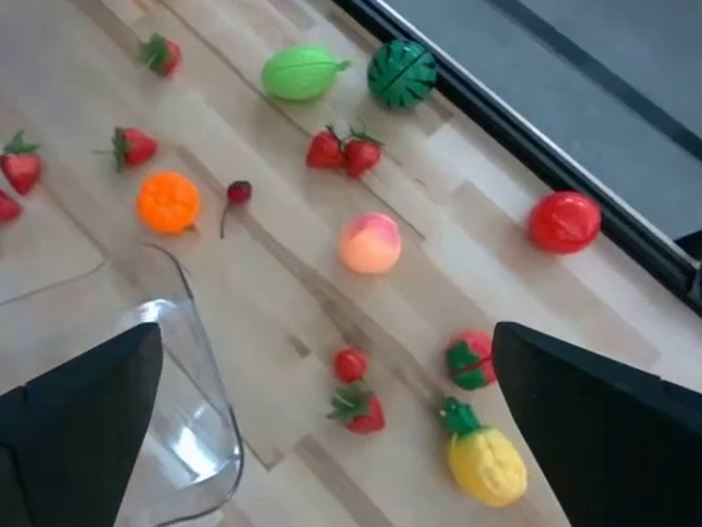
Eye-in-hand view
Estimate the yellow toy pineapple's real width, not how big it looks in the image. around 4.4 cm
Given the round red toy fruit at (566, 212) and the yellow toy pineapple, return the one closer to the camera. the yellow toy pineapple
